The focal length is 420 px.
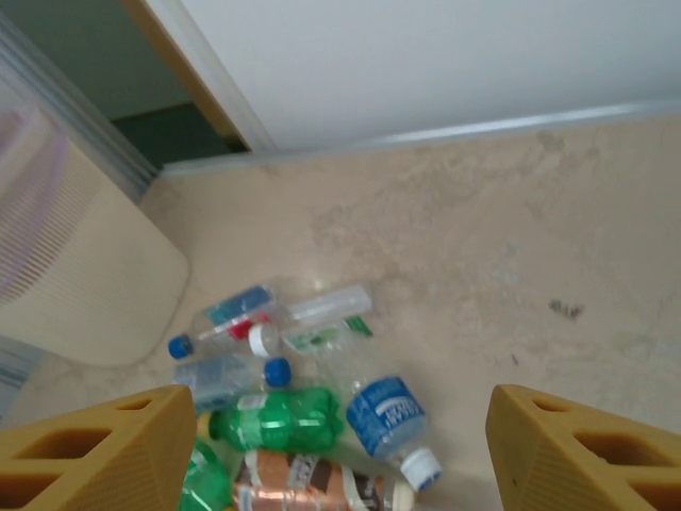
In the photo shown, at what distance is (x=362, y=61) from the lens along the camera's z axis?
66.4 centimetres

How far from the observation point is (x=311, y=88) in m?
0.736

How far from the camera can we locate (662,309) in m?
0.385

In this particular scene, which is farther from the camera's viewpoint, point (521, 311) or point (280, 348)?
point (280, 348)

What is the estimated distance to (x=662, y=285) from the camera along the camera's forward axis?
39.7cm

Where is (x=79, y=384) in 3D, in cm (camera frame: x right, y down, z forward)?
(-39.6, 20.2, 63.5)

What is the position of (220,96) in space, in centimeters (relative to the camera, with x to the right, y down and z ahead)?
(-22.7, -30.3, 80.9)

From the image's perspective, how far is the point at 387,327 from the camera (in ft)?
1.596

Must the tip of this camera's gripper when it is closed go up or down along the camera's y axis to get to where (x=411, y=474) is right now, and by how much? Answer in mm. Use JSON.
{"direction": "down", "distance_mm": 152}

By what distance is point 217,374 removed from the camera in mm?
477

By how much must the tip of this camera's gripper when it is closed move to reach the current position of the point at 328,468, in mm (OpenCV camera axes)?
(-9, 161, 283)

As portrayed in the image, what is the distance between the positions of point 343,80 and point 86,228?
0.453 metres

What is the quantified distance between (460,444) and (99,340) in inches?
18.40

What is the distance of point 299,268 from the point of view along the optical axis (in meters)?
0.595

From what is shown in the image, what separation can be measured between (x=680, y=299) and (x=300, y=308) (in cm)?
37.4

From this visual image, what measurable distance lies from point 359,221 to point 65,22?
2.866 metres

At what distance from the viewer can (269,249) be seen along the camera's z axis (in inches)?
25.25

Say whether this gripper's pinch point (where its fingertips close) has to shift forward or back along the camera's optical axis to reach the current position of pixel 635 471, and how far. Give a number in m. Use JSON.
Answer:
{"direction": "back", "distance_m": 0.035}

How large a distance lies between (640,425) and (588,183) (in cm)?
49.8

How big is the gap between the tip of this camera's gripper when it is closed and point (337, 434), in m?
0.354

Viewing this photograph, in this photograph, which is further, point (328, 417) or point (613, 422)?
point (328, 417)

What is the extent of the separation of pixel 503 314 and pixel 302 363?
23.2 centimetres

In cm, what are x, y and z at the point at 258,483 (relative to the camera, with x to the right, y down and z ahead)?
(-7.2, 20.9, 37.7)

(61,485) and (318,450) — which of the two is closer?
(61,485)

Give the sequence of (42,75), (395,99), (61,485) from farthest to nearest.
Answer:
(42,75) → (395,99) → (61,485)

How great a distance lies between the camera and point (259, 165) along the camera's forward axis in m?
0.785

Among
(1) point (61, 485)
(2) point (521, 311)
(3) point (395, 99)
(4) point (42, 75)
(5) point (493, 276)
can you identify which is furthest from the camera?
(4) point (42, 75)
